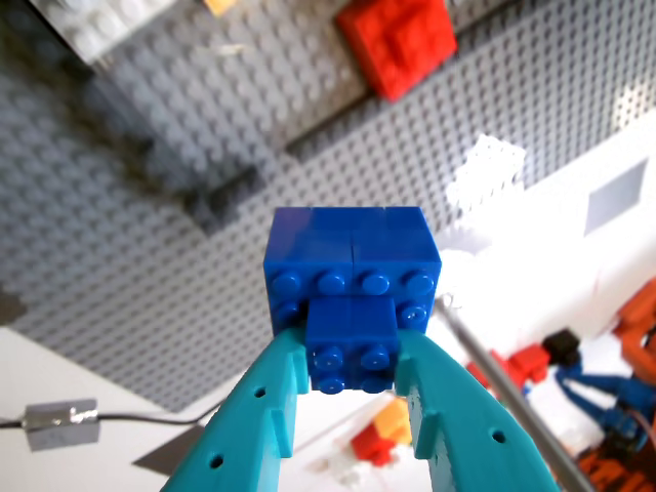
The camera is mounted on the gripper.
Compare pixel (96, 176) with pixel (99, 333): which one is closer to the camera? pixel (96, 176)
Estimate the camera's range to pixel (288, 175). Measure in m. 0.170 m
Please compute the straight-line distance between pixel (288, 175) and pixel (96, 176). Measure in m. 0.075 m
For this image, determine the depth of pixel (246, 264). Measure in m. 0.200 m
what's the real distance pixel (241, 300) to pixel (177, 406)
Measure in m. 0.089 m
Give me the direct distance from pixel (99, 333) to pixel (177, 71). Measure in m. 0.131 m
